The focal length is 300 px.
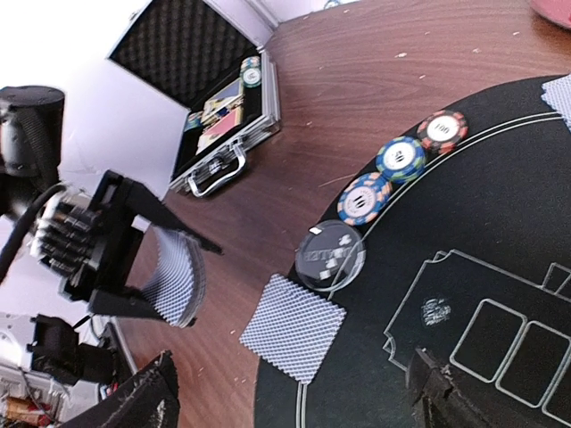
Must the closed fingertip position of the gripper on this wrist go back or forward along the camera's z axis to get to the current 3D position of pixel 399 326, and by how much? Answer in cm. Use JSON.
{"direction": "forward", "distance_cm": 9.6}

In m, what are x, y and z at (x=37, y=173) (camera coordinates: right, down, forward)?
(-0.192, -0.029, 0.173)

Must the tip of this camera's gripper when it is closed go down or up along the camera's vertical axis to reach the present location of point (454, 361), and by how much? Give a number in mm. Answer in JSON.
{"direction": "down", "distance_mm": 39}

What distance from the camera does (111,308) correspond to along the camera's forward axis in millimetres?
176

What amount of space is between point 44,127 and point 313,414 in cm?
28.8

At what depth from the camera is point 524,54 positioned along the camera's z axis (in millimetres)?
205

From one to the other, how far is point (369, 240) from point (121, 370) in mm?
405

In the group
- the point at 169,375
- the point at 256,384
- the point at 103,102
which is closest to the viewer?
the point at 169,375

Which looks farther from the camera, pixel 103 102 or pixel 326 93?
pixel 103 102

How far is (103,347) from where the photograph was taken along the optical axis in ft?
1.36

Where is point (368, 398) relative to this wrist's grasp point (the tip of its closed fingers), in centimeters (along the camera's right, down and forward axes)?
(5.2, 7.4, 8.4)

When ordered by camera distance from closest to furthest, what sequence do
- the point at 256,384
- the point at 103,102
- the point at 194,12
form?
the point at 256,384 → the point at 194,12 → the point at 103,102

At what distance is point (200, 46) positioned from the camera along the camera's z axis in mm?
468

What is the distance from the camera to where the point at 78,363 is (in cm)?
32.0

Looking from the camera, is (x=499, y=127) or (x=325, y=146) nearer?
(x=499, y=127)

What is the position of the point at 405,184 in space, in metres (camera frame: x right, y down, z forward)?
(0.094, -0.023, 0.235)

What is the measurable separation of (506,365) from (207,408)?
27.0 cm

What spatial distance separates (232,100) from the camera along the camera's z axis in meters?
0.47

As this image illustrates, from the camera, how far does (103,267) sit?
0.19m

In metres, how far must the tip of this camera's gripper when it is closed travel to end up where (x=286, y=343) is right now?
0.15

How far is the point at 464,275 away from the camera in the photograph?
175 mm

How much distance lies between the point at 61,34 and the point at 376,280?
61.9 cm

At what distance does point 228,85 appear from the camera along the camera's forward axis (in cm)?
50.8

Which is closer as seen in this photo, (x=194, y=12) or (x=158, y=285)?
(x=158, y=285)

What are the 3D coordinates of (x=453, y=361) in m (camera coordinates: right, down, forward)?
(0.103, 0.094, 0.155)

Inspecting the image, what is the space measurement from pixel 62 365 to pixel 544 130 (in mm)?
586

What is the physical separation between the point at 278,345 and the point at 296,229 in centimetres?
11.1
